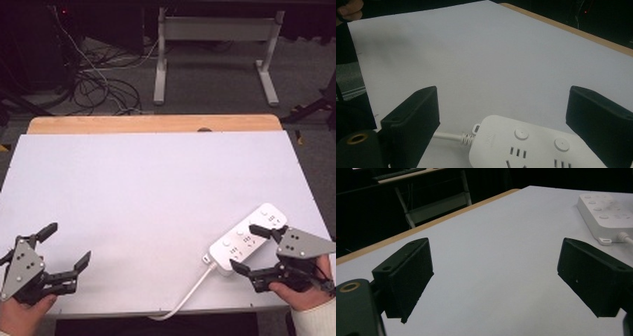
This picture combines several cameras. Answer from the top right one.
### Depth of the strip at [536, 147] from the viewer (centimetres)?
About 16.0cm

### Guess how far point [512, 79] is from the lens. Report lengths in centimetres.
About 29.0cm

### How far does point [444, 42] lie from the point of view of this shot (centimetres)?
About 38.6cm

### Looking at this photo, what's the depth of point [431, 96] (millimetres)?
About 83mm

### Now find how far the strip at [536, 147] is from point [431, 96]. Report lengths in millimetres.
About 125mm

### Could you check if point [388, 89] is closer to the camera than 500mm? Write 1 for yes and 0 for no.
1

